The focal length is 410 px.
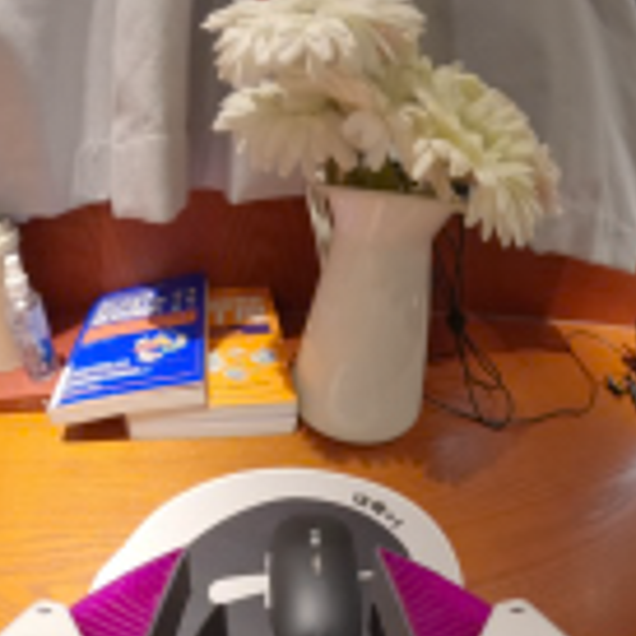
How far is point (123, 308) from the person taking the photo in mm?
427

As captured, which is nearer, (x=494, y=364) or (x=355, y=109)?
(x=355, y=109)

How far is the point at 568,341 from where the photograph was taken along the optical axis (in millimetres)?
580

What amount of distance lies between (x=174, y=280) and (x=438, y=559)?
414 mm

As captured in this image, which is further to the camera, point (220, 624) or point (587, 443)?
point (587, 443)

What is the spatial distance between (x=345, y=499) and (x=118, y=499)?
0.183 m

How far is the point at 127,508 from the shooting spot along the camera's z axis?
26.4 cm

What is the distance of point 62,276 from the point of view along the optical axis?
0.439m

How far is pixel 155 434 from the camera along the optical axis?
32.6 centimetres

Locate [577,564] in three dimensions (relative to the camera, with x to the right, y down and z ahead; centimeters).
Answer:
(23.5, 19.2, 24.5)

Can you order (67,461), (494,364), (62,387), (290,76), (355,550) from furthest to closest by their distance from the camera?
(494,364), (62,387), (67,461), (355,550), (290,76)

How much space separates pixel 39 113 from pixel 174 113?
0.525 ft

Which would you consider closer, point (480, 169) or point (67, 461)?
point (480, 169)

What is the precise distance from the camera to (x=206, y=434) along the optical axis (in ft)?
1.106

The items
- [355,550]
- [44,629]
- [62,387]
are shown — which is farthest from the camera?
[62,387]

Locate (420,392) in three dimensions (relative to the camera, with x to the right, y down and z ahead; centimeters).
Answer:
(9.6, 6.6, 36.6)

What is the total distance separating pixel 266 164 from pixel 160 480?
0.251 m

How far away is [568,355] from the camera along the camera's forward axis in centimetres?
53.8

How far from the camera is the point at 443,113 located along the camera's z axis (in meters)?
0.188

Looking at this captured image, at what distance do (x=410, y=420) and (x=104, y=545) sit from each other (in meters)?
0.285

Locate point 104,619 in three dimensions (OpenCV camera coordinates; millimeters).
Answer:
(-59, 82, 78)

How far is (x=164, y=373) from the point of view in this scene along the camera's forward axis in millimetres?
323

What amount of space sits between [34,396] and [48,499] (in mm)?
122
